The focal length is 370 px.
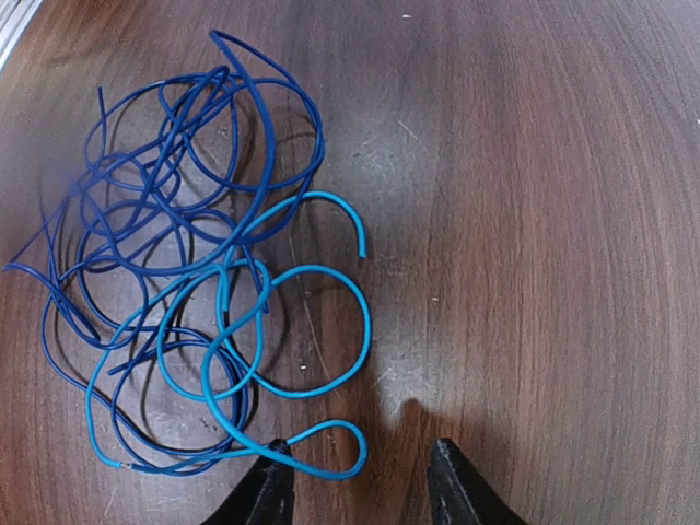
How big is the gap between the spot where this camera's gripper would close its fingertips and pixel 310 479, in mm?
38

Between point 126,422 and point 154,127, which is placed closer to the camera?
point 126,422

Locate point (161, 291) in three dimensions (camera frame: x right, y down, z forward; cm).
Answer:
(-7.5, 1.2, 13.0)

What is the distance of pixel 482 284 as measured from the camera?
0.132 m

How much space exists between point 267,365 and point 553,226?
125mm

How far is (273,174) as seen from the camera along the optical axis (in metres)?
0.140

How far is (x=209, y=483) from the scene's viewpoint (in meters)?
0.114

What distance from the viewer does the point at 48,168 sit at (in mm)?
141

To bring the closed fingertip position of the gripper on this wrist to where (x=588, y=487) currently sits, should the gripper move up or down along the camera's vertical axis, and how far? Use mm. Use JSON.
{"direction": "down", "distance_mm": 41}

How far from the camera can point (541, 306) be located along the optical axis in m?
0.131

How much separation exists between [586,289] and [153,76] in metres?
0.224

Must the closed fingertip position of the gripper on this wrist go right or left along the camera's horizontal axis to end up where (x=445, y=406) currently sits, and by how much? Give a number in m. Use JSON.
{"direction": "right", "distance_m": 0.031}

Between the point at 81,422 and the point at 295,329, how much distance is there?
0.345ft

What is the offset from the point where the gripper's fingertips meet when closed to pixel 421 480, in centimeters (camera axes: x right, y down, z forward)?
(2.2, 2.5, 2.5)

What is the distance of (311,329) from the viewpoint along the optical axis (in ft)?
0.420

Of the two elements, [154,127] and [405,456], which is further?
[154,127]

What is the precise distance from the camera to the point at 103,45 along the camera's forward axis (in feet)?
0.521

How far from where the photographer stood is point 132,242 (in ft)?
0.438

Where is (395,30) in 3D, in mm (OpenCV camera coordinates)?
(20, -114, 159)

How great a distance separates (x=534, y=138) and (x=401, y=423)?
0.131 meters

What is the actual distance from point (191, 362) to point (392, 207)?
0.095 m

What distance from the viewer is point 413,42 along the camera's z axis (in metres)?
0.157

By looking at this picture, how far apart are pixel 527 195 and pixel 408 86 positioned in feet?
0.229

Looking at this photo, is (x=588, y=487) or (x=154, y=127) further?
(x=154, y=127)

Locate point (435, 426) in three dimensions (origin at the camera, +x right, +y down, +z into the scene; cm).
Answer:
(2.9, 5.9, 12.1)
